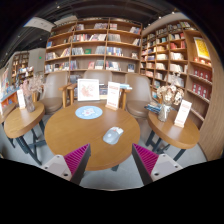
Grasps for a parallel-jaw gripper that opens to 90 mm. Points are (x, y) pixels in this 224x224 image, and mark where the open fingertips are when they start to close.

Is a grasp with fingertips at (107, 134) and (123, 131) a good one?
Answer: No

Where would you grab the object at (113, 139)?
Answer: [[102, 135], [117, 143]]

